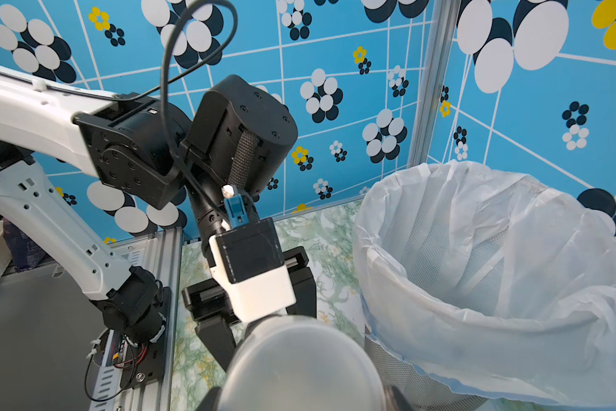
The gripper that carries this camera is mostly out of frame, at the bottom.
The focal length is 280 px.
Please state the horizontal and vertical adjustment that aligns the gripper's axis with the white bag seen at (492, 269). The sideways and vertical offset from the gripper's axis to the white bag seen at (492, 269) is 27.1cm to the right and 11.3cm down.
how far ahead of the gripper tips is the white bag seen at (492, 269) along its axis The white bag seen at (492, 269) is 26.9cm ahead.
